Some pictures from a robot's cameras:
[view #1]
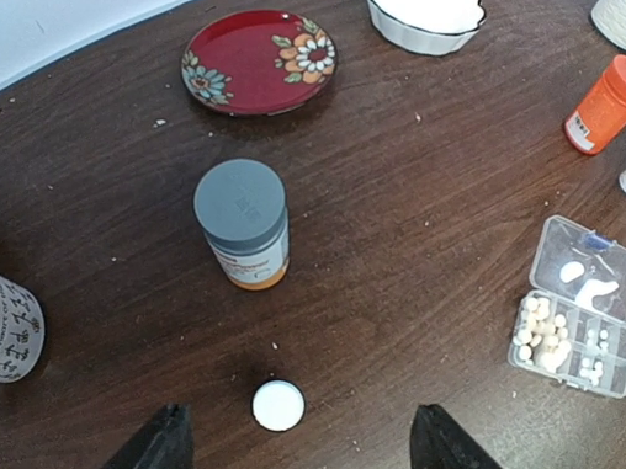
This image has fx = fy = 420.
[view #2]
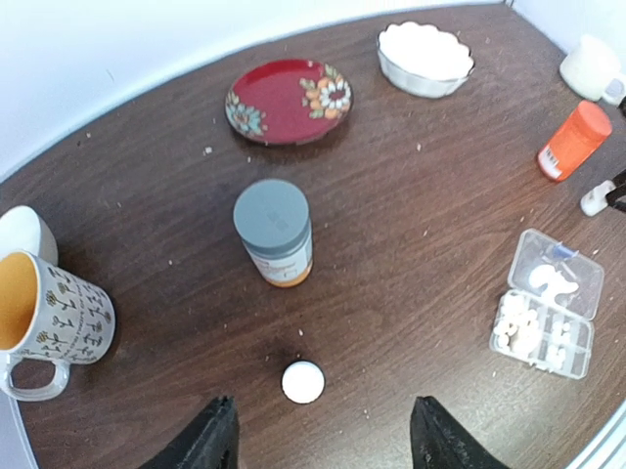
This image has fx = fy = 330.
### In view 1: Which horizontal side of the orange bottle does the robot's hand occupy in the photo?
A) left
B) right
A

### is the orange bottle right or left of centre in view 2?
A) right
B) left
A

